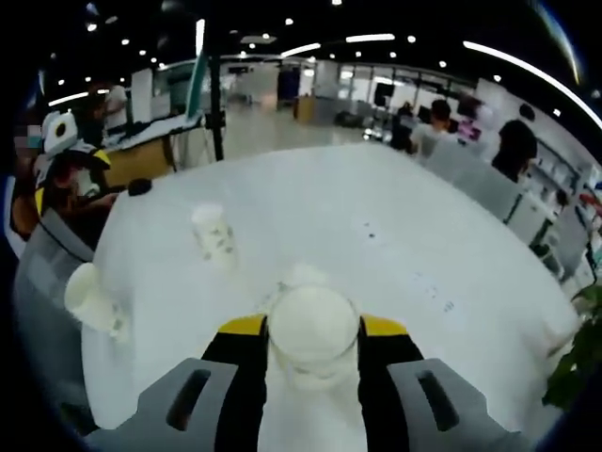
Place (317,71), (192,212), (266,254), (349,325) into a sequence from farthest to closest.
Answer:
1. (317,71)
2. (192,212)
3. (266,254)
4. (349,325)

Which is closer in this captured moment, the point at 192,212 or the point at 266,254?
the point at 266,254

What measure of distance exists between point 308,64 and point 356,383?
18.582 feet

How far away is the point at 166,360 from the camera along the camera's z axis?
6.17 inches

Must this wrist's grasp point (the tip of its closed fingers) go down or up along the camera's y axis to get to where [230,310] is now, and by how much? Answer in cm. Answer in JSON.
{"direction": "down", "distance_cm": 5.2}

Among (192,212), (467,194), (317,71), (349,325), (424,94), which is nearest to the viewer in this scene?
(349,325)

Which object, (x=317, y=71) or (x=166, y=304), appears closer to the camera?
(x=166, y=304)

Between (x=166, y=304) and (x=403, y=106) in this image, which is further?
(x=403, y=106)

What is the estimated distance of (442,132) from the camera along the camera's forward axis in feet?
4.421

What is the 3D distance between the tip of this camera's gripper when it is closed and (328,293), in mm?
23

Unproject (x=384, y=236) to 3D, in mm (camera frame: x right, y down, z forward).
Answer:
(146, 15, 380)

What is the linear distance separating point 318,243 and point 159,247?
30.3cm

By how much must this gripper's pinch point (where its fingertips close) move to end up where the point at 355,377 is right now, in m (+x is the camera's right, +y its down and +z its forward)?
(0.040, 0.116, 0.053)

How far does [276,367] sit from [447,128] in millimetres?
2031

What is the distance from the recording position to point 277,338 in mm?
88

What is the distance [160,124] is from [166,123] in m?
0.065

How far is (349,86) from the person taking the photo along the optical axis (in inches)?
159.20

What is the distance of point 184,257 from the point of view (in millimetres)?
287

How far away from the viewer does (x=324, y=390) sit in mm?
167

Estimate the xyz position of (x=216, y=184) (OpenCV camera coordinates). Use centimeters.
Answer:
(-25.2, -12.0, 48.1)

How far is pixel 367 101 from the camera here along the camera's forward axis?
4.054 m

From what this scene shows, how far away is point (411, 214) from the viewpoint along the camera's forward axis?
1.508ft

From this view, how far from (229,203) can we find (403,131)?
437.8 cm

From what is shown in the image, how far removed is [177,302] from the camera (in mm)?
223

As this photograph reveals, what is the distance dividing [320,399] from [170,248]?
336 mm

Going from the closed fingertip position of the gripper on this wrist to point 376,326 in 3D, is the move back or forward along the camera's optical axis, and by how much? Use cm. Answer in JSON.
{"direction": "back", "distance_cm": 3.5}

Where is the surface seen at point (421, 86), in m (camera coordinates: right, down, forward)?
(2.648, -3.424, 3.295)
